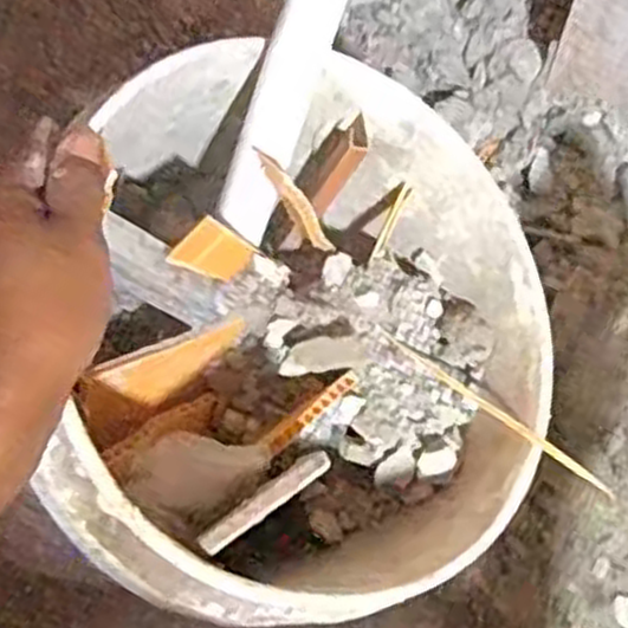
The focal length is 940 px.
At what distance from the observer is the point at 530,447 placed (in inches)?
20.86

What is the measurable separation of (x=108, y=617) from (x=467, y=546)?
1.224 feet

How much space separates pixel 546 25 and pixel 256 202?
52.0 centimetres

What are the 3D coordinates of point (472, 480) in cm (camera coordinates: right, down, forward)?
(9.1, 9.4, 54.7)

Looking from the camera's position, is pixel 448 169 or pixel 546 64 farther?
pixel 546 64

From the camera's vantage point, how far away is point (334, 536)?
585 mm

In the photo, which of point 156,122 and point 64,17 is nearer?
point 156,122

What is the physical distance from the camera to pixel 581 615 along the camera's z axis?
2.466 feet

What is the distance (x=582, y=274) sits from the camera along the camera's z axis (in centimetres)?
78.3

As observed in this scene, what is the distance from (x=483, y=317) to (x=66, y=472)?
0.28 m

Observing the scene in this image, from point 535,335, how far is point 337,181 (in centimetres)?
15.2

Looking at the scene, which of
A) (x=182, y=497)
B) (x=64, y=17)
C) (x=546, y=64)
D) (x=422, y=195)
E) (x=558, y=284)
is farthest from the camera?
(x=64, y=17)

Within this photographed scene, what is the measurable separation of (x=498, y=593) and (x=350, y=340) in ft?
0.99

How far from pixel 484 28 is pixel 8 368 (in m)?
0.69

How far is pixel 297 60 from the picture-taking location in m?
0.49

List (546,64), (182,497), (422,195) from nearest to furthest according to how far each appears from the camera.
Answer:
(182,497) → (422,195) → (546,64)

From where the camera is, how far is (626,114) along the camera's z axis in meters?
0.87

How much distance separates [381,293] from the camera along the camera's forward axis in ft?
1.92

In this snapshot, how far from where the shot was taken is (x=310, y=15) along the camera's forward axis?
477 millimetres

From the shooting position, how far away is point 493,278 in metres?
0.58

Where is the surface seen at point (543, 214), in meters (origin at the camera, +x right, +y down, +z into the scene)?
(0.206, -0.089, 0.832)

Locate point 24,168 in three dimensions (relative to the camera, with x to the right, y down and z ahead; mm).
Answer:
(-128, -65, 417)

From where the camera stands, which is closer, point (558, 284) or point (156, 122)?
point (156, 122)
